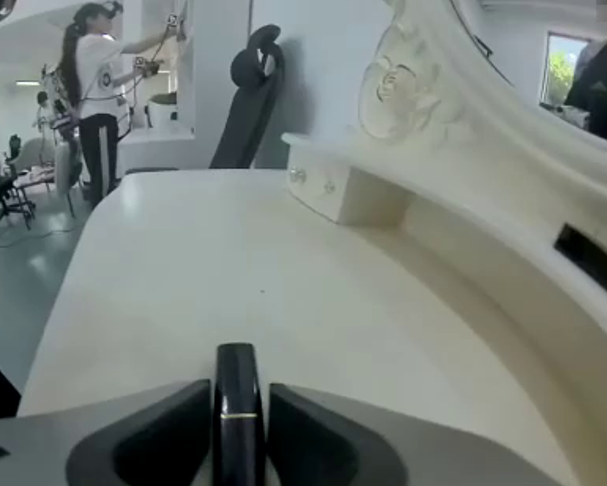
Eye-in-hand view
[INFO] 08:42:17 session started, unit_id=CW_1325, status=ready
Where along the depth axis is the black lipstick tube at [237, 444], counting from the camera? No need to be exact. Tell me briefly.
About 78 millimetres.
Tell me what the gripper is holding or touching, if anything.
It has a slim, glossy black tube with a thin gold band between its fingers.
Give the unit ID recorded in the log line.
CW_1325
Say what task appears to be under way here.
A gripper seems to be picking up or placing a slim black tube at a white vanity table.
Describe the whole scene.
A white vanity table with a curved edge, a small drawer and a carved mirror frame fills most of the view, with a gripper at the bottom around a slim black tube. In the background on the left, a person with a long ponytail, a white top and dark trousers stands with arms raised toward a wall or shelf. Chairs and another person are visible farther back in the room.
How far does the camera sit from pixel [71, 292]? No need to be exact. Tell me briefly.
I'd say 117 millimetres.
